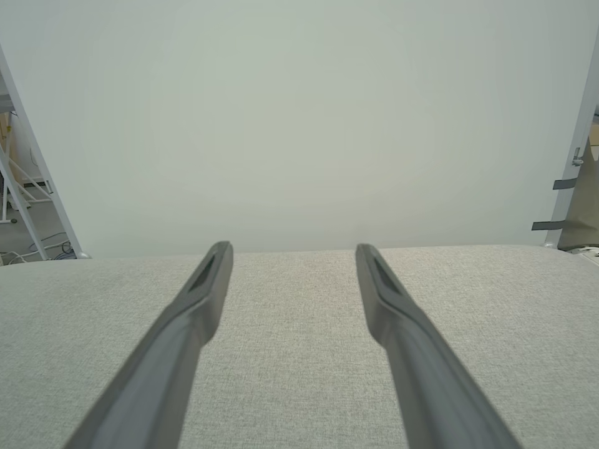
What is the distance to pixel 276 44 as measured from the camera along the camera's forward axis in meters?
0.573

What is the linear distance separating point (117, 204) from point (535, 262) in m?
0.853

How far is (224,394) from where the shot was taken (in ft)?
0.833

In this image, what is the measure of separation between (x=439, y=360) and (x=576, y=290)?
0.419m

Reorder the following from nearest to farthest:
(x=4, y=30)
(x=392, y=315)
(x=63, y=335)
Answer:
(x=392, y=315)
(x=63, y=335)
(x=4, y=30)

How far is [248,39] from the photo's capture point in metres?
0.573

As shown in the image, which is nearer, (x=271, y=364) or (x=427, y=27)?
(x=271, y=364)

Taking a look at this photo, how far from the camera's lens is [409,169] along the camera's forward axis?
2.142 feet

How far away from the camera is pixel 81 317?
0.358 meters

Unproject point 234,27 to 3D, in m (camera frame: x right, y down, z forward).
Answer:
(-0.123, -0.374, 0.566)

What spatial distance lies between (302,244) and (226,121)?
0.331 metres

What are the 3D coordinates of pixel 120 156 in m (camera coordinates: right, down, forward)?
(-0.422, -0.161, 0.694)

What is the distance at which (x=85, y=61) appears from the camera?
0.610 metres

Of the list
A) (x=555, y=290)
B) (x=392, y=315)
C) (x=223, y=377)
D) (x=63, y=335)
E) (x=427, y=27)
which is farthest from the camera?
(x=427, y=27)

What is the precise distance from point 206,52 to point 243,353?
565 millimetres

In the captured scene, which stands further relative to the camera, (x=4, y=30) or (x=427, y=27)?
(x=4, y=30)

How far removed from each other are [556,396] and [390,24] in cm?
58.1

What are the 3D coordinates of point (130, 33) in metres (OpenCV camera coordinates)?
(-0.337, -0.383, 0.581)

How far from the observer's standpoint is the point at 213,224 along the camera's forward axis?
2.457 ft

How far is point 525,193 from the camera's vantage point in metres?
0.655

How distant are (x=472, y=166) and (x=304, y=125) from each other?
1.160 feet

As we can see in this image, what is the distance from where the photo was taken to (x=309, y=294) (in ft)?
1.233

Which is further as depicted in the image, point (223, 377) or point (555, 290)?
point (555, 290)
